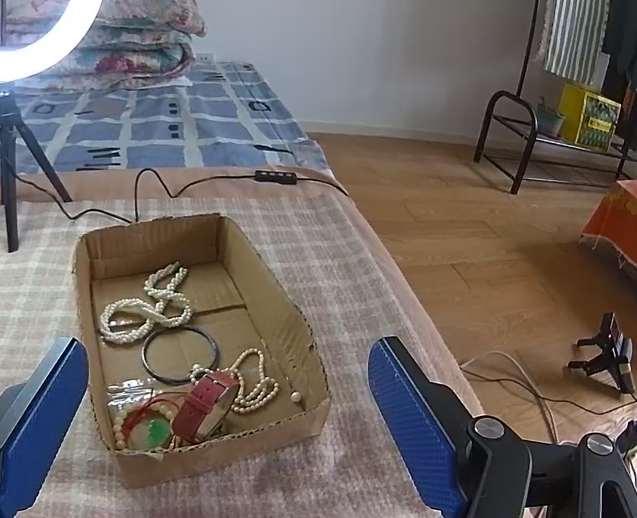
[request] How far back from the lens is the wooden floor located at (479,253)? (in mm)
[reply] 1270 millimeters
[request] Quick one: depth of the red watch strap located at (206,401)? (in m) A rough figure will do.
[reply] 0.27 meters
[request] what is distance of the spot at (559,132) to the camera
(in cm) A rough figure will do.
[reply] 177 centimeters
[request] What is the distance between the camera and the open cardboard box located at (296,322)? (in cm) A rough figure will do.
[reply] 36 centimeters
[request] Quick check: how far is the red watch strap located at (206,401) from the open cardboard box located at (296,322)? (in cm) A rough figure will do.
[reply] 12 centimeters
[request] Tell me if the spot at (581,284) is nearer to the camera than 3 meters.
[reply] yes
